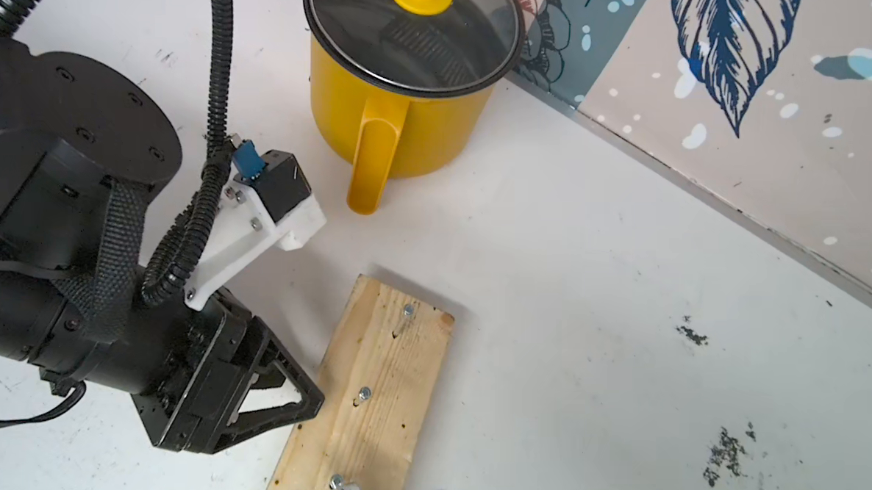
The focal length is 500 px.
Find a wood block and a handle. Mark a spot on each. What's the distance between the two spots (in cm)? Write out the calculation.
Wood block: pixel (390, 339), depth ≈ 35.3 cm
Handle: pixel (385, 106), depth ≈ 34.6 cm
Gap across the image ≈ 15.3 cm
Depth gap = 35.3 - 34.6 = 0.7 cm
Distance = √(gap across the image² + depth gap²) = √(15.3² + 0.7²) = 15.3 cm
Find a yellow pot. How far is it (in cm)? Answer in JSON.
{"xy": [409, 9], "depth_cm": 36.7}
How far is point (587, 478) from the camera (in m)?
0.371
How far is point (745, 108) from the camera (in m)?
0.470
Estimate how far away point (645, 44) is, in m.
0.483
